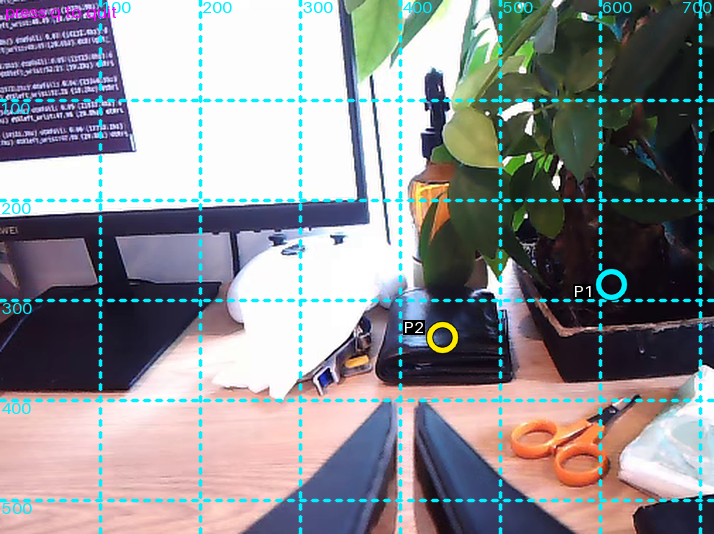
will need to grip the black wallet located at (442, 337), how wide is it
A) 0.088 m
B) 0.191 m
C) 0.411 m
A
